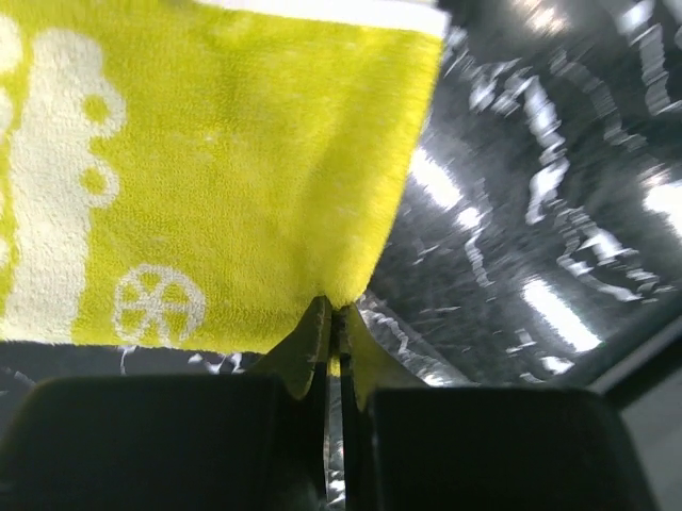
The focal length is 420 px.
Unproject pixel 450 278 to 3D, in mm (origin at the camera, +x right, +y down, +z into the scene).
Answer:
(42, 7, 163)

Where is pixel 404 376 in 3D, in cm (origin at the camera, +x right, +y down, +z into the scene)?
(1.3, 2.4, 8.4)

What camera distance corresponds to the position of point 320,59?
0.386 feet

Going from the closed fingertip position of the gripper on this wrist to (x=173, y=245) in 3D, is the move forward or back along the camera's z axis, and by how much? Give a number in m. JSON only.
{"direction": "back", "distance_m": 0.018}

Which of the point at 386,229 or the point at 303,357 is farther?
the point at 386,229

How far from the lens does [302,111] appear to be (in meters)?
0.122

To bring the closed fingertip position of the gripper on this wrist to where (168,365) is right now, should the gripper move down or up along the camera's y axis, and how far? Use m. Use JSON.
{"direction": "down", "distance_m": 0.023}

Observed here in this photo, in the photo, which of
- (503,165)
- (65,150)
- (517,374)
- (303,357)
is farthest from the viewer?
(517,374)

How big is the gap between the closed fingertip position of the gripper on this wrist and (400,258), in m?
0.032

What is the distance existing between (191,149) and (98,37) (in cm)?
3.6

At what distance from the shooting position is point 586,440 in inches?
1.22

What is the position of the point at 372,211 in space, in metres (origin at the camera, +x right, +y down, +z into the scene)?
(0.009, -0.015, 0.131)

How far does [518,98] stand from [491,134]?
1.4 cm

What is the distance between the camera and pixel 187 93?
117 mm

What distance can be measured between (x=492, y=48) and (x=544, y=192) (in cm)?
5.4

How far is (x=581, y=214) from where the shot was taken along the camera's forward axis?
158 mm

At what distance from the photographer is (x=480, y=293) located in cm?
16.7

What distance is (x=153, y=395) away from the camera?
0.033m

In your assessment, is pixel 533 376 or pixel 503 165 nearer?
pixel 503 165

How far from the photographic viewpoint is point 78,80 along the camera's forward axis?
4.42 inches

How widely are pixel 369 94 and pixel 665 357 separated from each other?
0.186 m

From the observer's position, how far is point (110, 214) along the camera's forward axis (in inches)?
4.96

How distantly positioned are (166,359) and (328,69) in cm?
12.2

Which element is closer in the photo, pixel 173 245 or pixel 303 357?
pixel 303 357

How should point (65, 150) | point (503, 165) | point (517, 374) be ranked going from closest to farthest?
1. point (65, 150)
2. point (503, 165)
3. point (517, 374)

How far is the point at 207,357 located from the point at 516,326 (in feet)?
0.418

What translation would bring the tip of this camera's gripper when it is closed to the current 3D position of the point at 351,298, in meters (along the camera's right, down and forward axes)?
(0.005, -0.006, -0.013)
